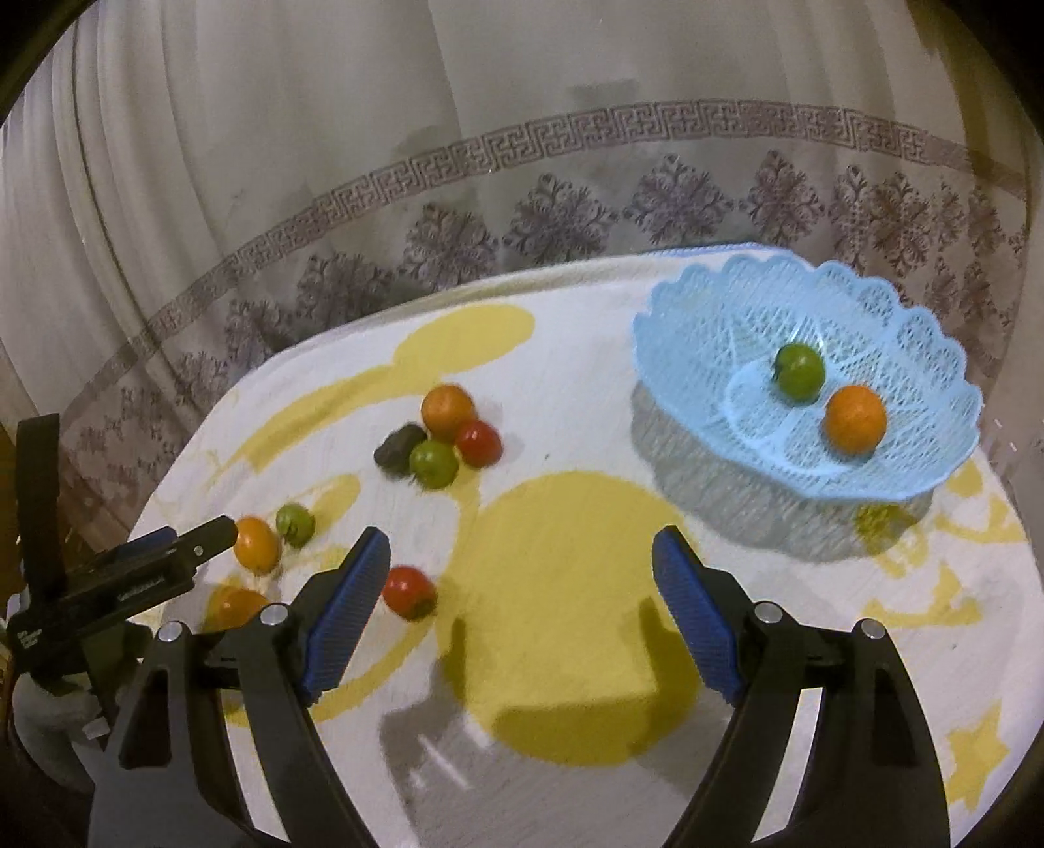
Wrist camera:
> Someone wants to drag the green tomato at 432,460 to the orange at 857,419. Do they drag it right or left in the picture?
Right
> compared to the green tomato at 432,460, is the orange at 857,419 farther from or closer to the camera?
Closer
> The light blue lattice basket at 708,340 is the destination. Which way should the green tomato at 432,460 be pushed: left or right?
Right
